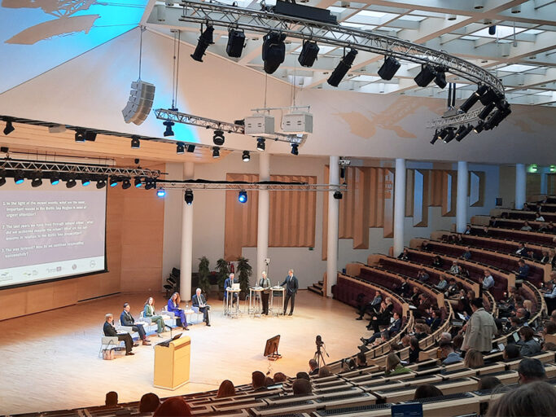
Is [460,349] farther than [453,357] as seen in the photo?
Yes

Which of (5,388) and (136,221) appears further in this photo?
(136,221)

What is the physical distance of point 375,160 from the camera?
21.4 metres

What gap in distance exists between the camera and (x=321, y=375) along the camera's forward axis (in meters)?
7.24

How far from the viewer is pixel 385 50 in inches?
306

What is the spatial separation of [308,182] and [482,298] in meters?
8.94

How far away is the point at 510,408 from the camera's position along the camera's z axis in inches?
53.5

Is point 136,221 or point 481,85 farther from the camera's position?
point 136,221

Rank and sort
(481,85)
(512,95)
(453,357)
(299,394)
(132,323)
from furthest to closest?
1. (512,95)
2. (132,323)
3. (481,85)
4. (453,357)
5. (299,394)

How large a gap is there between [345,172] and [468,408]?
16991 millimetres

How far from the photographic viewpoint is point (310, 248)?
20.5 m

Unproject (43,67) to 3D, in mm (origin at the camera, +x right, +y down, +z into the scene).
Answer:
(-3360, -2024, 7806)

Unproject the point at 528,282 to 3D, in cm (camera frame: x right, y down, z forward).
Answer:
(602, 177, 1362)

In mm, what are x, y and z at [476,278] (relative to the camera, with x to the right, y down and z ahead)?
(5466, 1942, 15543)

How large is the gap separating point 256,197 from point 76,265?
710cm

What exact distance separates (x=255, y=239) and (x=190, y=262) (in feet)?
11.0

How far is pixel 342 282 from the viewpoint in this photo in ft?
60.0

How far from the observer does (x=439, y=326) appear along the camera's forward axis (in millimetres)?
11348

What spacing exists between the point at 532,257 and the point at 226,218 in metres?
9.62

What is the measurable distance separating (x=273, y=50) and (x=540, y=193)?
21.6 meters

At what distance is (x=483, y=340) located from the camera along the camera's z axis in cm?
747

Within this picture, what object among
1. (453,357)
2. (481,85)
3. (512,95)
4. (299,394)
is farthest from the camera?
(512,95)

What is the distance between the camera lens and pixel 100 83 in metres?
9.28
